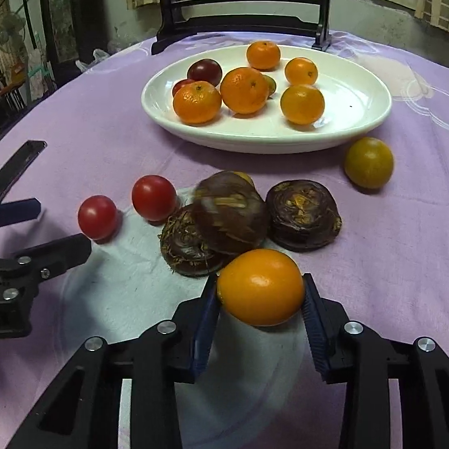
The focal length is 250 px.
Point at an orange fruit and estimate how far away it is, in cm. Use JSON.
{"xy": [261, 287], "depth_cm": 10.1}
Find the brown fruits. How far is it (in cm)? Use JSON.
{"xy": [230, 217], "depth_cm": 11.5}
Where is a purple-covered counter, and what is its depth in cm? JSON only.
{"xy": [443, 266], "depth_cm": 13.4}
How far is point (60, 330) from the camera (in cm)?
10.7
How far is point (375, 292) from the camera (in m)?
0.128
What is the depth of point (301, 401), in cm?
9.4
